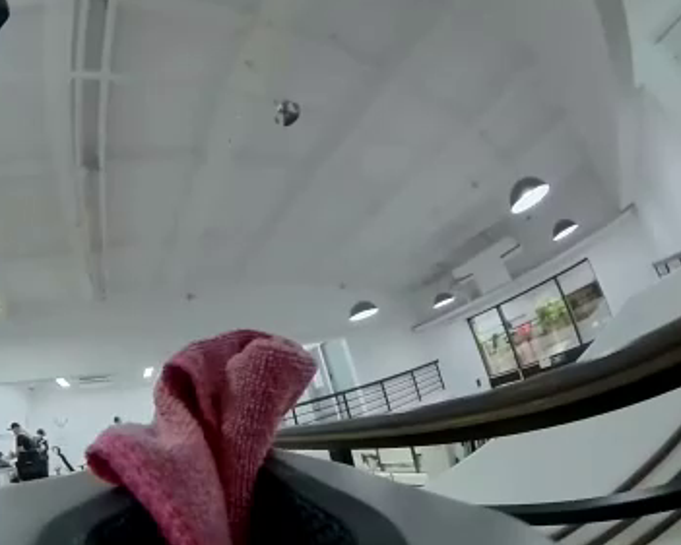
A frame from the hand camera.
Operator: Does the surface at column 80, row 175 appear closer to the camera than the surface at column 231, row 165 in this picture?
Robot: Yes
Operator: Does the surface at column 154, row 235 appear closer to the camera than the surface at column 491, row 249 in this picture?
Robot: Yes
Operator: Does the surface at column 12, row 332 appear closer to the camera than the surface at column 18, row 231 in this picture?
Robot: No
